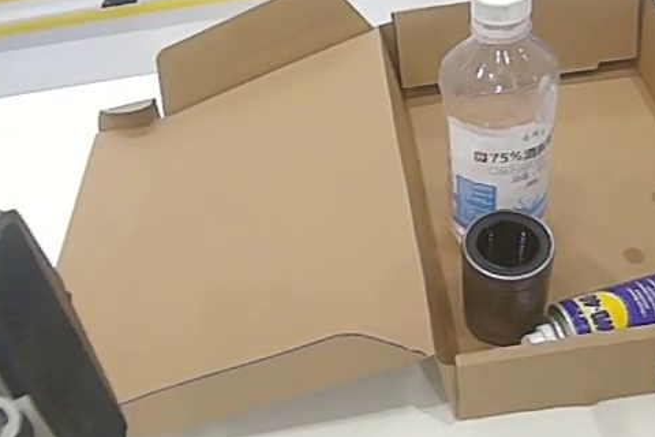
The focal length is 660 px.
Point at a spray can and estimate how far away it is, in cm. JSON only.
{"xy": [643, 299], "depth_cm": 35.7}
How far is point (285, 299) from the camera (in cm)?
38.1
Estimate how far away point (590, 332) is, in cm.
35.2
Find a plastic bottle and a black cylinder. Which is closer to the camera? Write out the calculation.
Plastic bottle: pixel (497, 79), depth ≈ 34.3 cm
Black cylinder: pixel (509, 250), depth ≈ 38.6 cm
Depths: 34.3 < 38.6
Closer to the camera: plastic bottle
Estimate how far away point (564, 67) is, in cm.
54.9
